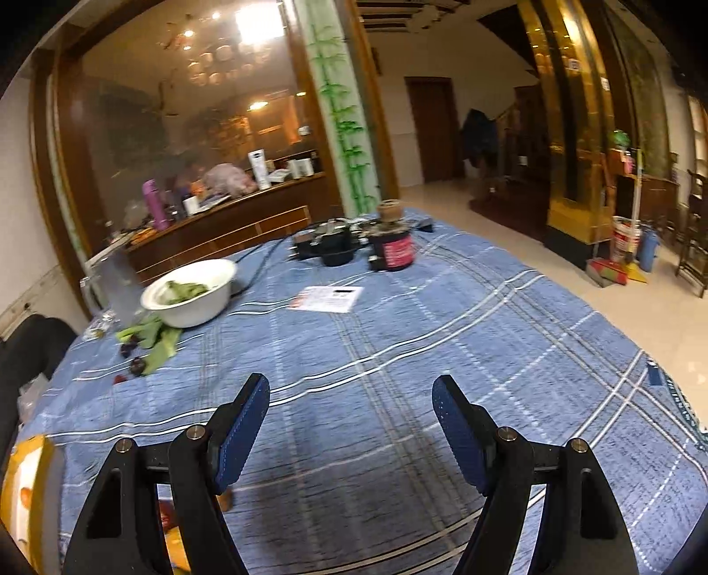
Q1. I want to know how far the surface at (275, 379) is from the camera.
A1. ~234 millimetres.

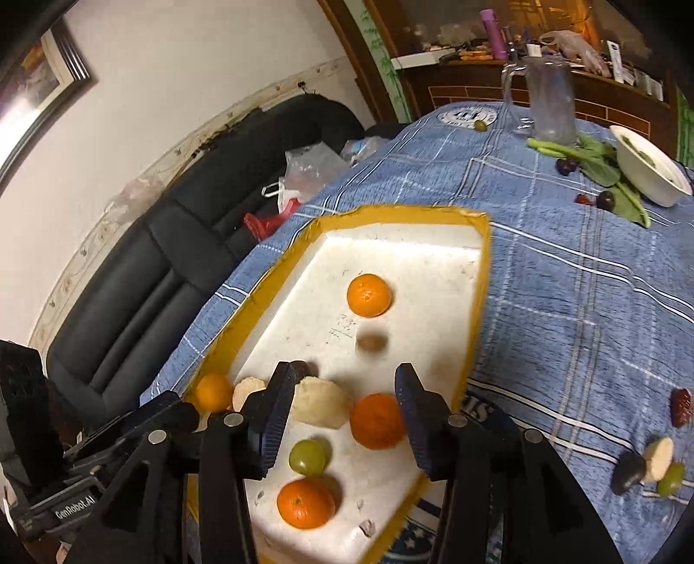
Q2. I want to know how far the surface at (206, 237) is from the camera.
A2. ~825 millimetres.

